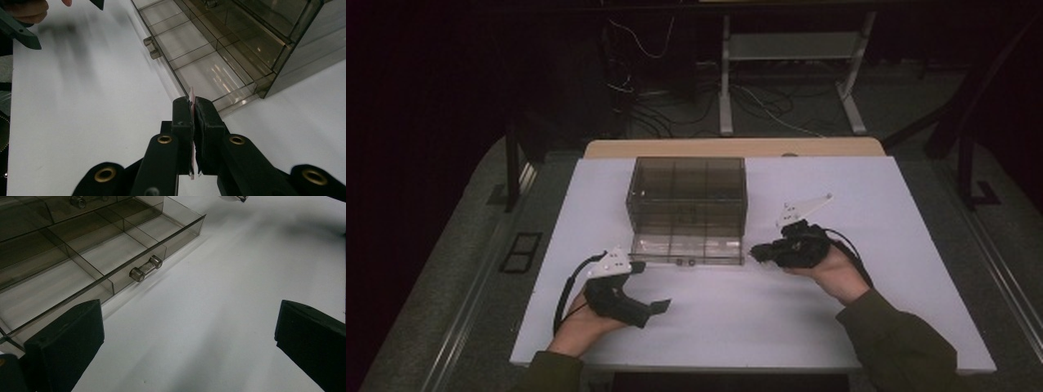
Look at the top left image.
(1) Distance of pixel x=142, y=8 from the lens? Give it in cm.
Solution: The depth is 29 cm.
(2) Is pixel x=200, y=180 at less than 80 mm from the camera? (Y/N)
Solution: N
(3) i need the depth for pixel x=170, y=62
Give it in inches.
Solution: I'd estimate 9 in.
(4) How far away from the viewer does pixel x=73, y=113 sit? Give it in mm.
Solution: The depth is 205 mm.
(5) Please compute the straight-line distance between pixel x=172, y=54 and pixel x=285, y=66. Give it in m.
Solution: Close to 0.13 m.
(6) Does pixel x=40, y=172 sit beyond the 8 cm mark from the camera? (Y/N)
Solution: Y
